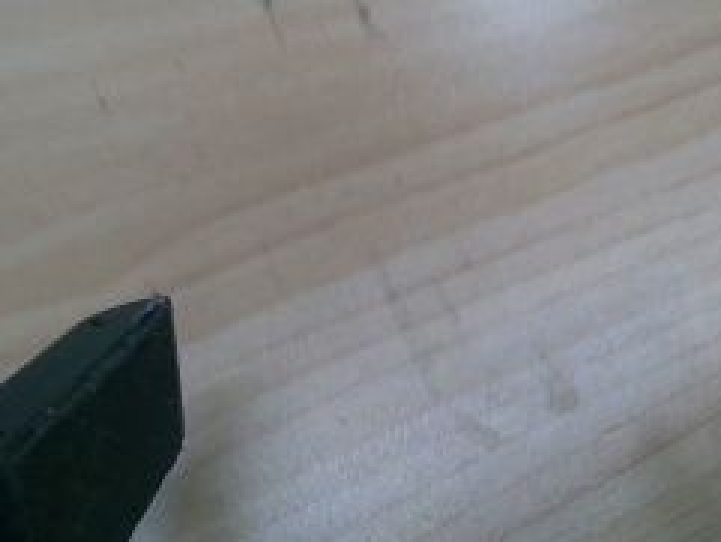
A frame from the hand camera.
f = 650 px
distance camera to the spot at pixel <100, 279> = 0.134 m.
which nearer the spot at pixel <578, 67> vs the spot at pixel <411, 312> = The spot at pixel <411, 312>.
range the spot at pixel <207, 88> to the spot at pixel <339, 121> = 0.033 m.
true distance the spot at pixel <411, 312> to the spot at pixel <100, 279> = 0.063 m.
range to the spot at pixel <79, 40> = 0.168 m.
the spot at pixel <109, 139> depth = 0.152 m.
